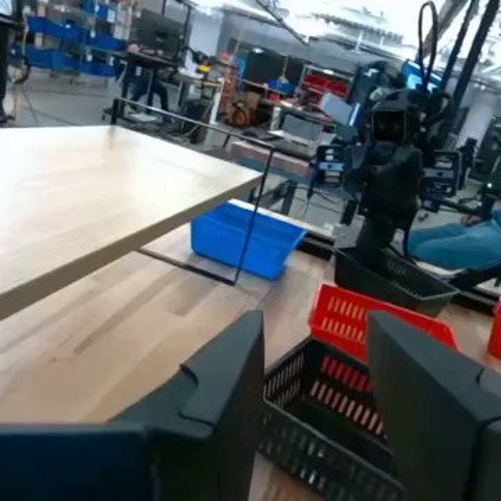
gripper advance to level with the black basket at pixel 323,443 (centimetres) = 13.2
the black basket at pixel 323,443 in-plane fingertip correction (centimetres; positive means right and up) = 1.6, -15.6
